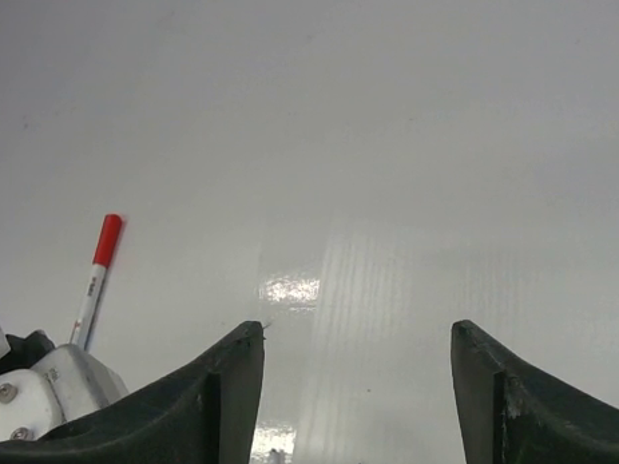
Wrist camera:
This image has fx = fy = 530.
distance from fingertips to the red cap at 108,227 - 32.2 centimeters
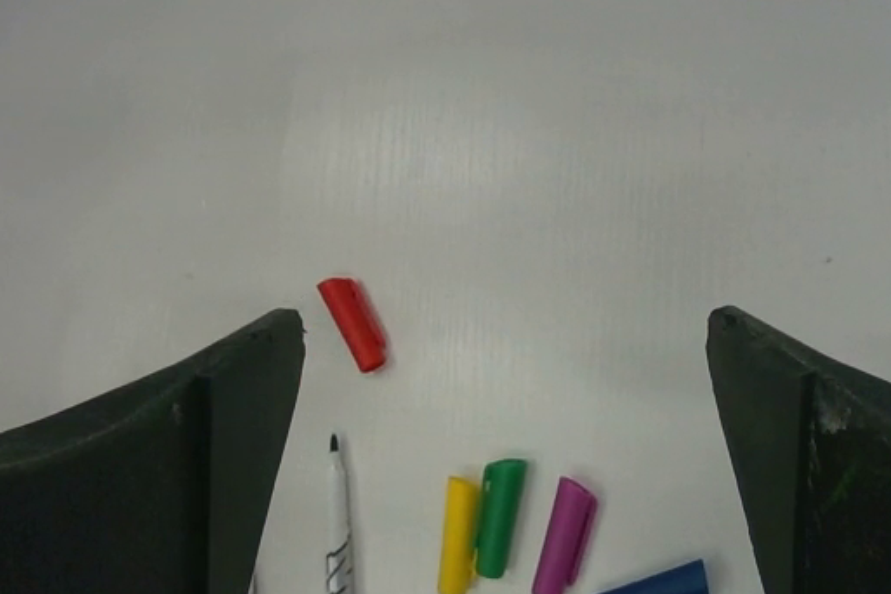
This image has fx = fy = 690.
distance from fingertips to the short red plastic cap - 13.9 centimeters
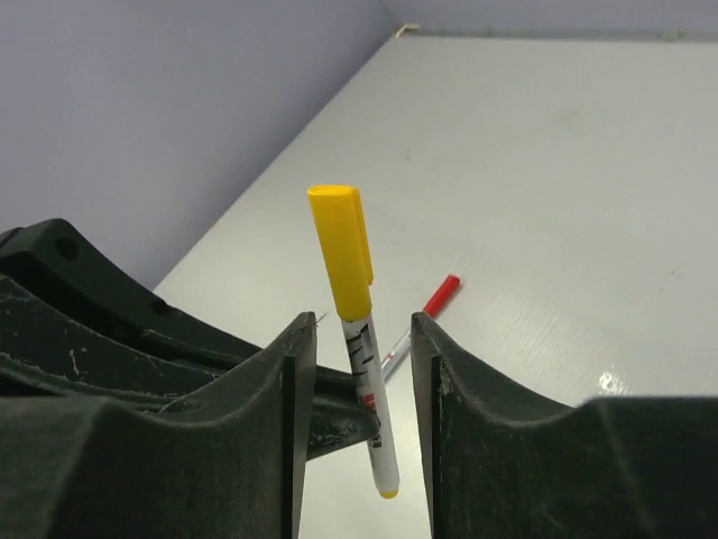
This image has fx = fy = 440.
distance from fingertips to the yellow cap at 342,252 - 4.1 centimeters
